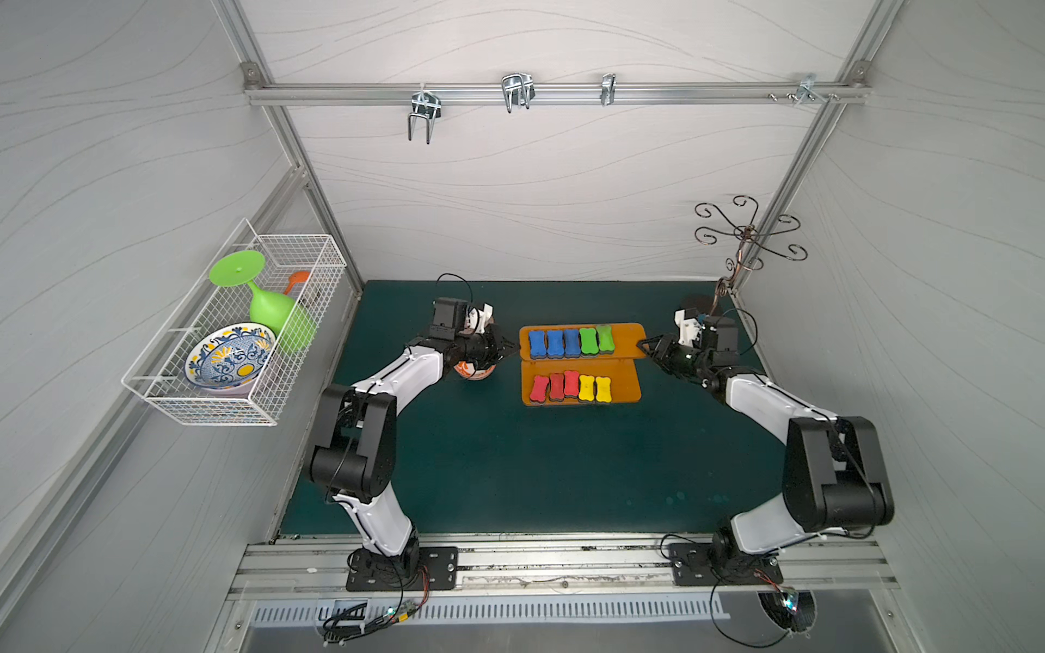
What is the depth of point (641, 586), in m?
0.75
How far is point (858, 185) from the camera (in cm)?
82.3
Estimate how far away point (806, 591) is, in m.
0.74
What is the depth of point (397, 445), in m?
0.53
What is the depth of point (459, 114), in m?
0.88
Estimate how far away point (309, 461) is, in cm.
48.8
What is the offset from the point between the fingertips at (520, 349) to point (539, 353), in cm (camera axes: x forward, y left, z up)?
-2.8, -4.4, -0.8
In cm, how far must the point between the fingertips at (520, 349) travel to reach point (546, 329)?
7.5
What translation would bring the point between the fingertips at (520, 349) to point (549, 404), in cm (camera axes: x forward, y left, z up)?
6.5, -7.0, -14.0
